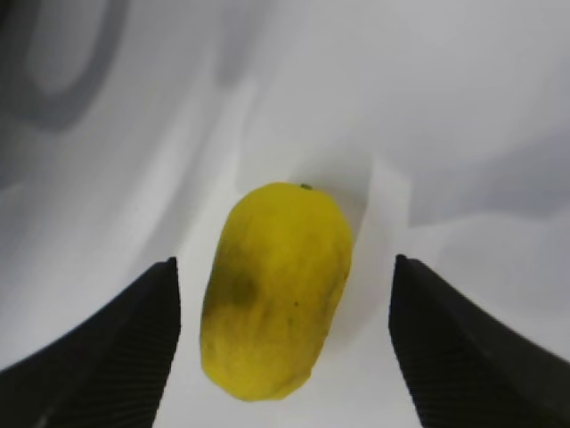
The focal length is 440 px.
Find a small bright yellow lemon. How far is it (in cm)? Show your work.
Location: (276, 290)
Endpoints: (242, 398), (306, 184)
Size in pixels = sqrt((306 - 242)^2 + (398 - 184)^2) = 223 px
True size: about 6.2 cm
Depth = focal length * true size / size in pixels = 440 * 6.2 / 223 = 12.2 cm
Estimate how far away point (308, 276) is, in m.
0.114
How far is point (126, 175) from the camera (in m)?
0.182
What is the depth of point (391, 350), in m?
0.161
